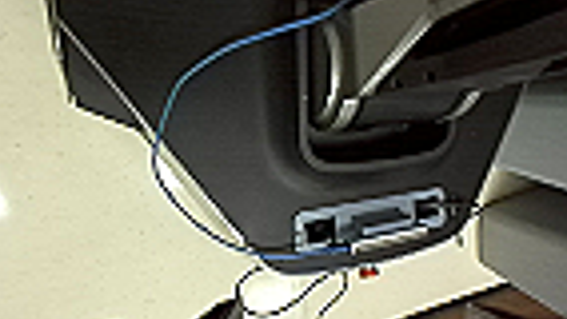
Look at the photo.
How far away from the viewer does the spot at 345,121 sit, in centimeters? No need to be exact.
36 cm

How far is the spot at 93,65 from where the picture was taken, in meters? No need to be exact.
0.35 m

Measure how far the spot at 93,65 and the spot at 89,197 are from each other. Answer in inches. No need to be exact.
16 in

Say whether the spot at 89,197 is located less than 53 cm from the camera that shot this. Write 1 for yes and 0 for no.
0

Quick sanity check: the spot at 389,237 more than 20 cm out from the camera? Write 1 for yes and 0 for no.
1

